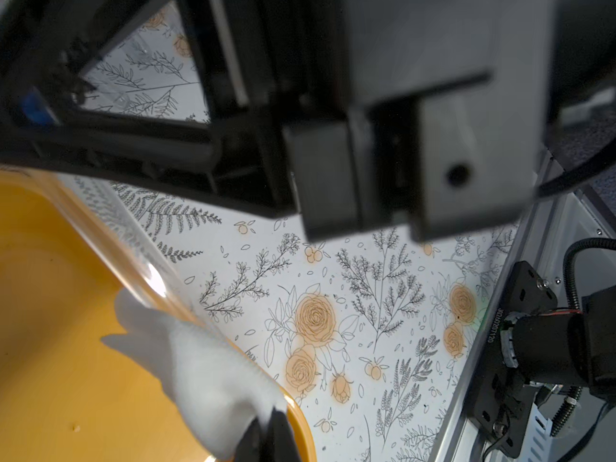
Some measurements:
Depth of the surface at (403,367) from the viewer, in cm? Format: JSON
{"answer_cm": 30.6}
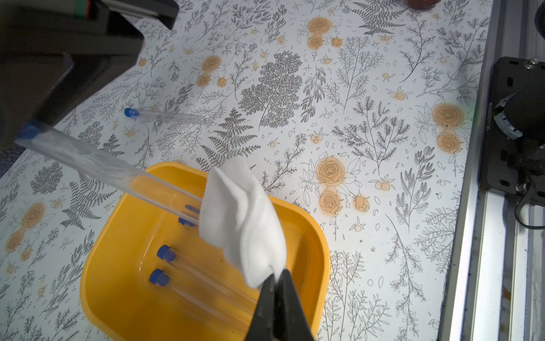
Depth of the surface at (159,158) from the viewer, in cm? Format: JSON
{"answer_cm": 31.6}
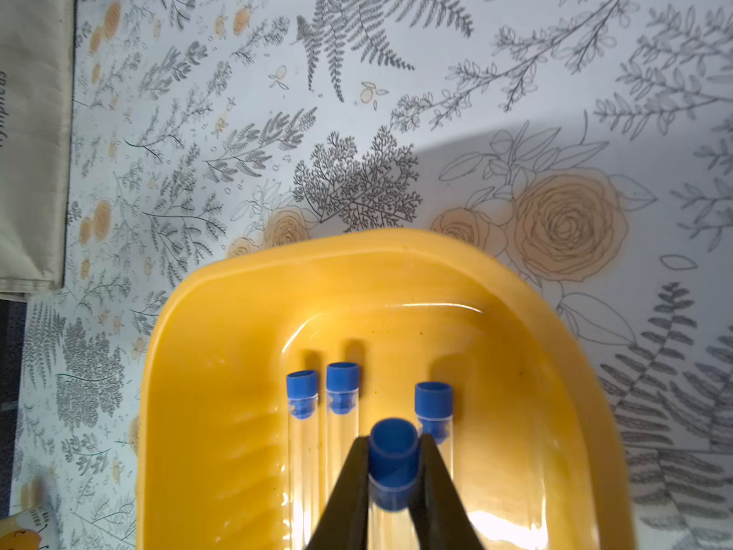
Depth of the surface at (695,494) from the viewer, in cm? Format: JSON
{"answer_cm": 8.7}
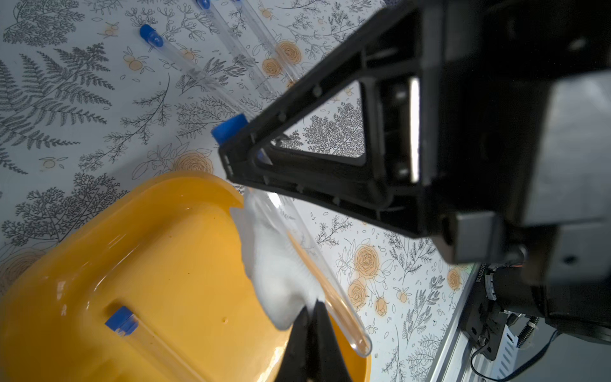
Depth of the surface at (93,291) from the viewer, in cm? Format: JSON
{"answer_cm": 17.9}
